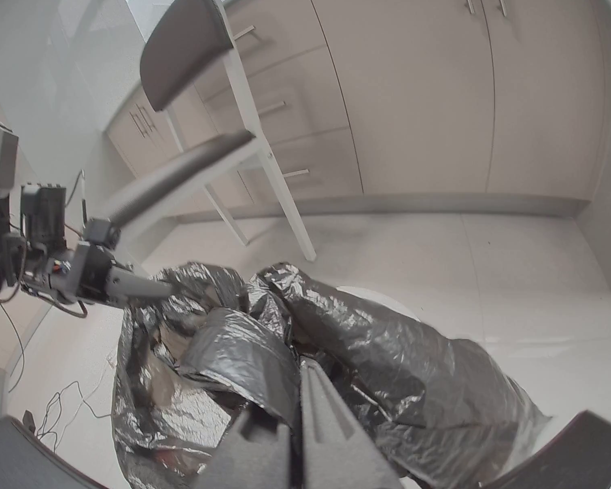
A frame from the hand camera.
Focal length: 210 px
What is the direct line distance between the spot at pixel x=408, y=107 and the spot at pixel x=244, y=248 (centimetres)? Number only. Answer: 74.9
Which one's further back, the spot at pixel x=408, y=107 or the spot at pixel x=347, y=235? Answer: spot at pixel x=347, y=235
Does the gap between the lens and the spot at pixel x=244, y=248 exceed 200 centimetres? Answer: No.
